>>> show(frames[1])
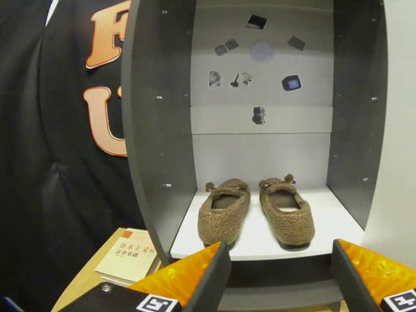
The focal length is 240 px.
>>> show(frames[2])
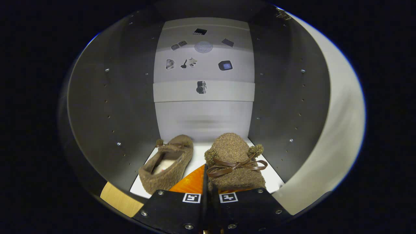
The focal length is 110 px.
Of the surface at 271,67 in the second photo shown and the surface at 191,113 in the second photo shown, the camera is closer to the surface at 271,67 in the second photo shown.
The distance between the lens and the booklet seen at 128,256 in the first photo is 59.7 centimeters.
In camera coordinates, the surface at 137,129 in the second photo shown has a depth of 21.5 centimeters.
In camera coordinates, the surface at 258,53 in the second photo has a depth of 24.1 centimeters.
